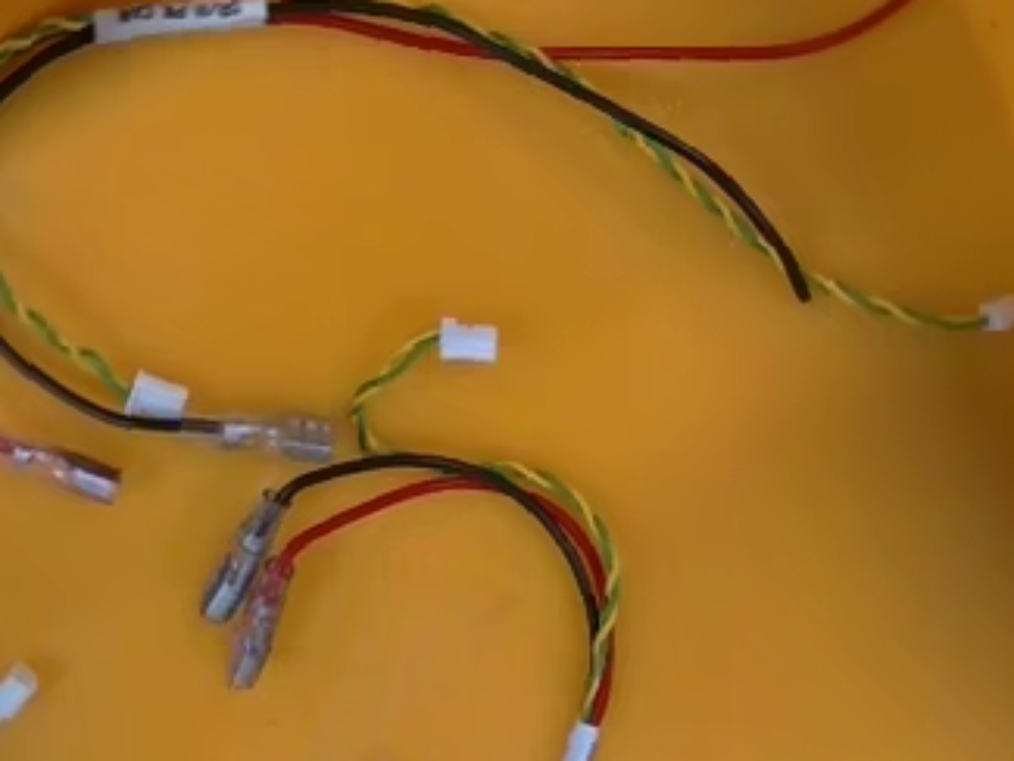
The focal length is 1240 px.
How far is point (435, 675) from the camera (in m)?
0.197
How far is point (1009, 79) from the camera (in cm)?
17.7
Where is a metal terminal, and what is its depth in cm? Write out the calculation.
Pixel: (260, 528)
Opposite edges: (210, 622), (274, 500)
Span in pixels = sqrt((274 - 210)^2 + (622 - 500)^2) = 138 px
Real span ≈ 2.2 cm
Depth = focal length * real span / span in pixels = 1240 * 2.2 / 138 = 19.8 cm
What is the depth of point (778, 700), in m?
0.200
